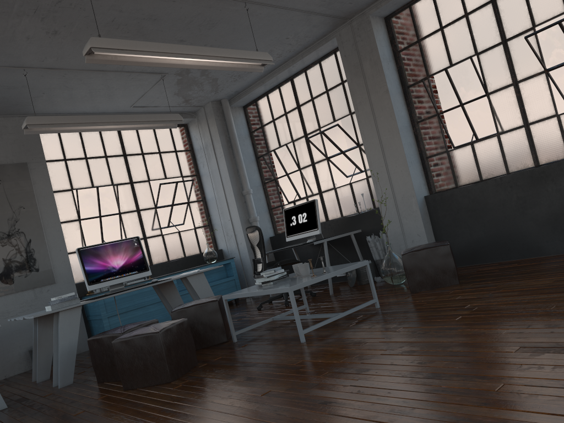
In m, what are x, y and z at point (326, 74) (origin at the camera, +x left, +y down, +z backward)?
(-0.63, -2.13, -6.90)

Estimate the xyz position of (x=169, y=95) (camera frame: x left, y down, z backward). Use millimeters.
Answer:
(1648, -1903, -7143)

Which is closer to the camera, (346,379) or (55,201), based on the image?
(346,379)

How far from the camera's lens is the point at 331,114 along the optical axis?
6.96m

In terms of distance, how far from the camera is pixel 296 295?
6.86m

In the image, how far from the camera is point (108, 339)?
4.10 metres

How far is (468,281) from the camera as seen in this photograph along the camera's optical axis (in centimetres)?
467

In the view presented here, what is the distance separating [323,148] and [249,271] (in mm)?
2354

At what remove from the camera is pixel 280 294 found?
6357mm

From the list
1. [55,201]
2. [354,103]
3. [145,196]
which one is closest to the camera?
[354,103]

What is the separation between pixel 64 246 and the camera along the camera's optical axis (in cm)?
659

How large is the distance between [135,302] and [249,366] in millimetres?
3623

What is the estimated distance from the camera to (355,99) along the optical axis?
6.21m

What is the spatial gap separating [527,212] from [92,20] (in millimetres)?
4707

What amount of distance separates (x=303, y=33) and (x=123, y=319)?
14.4ft

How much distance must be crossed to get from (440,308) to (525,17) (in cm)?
318

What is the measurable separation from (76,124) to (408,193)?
153 inches

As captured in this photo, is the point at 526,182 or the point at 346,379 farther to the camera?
the point at 526,182

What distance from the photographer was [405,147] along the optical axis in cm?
584

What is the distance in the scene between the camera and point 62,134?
7158mm

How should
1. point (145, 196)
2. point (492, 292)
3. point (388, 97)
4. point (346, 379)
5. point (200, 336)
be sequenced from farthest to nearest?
point (145, 196) → point (388, 97) → point (200, 336) → point (492, 292) → point (346, 379)

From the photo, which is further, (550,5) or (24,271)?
(24,271)

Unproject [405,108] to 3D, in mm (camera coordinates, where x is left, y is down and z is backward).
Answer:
(-1518, -1428, -5992)
